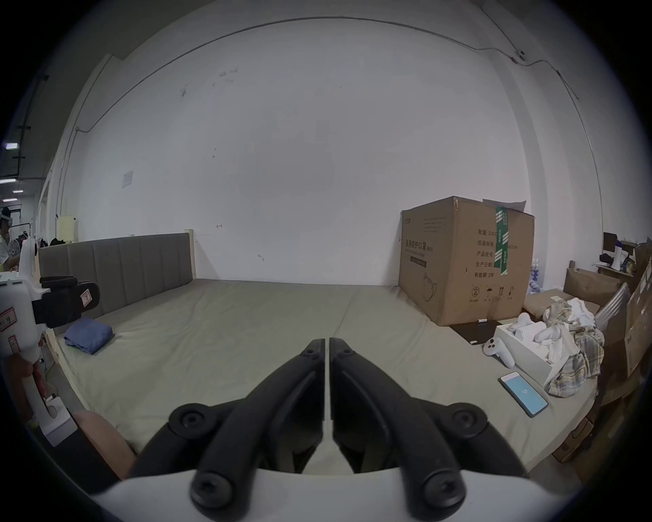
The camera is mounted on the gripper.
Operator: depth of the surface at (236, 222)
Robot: 1249 mm
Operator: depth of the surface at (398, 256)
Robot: 1228 mm
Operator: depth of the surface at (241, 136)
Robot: 1150 mm
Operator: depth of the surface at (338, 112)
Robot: 1092 mm
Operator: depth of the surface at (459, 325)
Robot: 633 mm
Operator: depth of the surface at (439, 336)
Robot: 570 mm
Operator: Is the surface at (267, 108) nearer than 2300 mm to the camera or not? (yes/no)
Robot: Yes
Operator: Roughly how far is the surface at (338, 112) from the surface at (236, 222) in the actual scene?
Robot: 1060 mm
